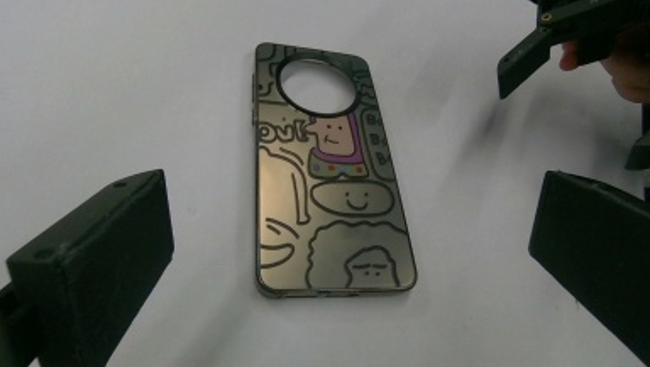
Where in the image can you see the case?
325,169
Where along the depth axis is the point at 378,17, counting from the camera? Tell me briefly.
Maybe 30.8 centimetres.
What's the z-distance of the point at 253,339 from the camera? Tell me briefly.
15.6 centimetres.
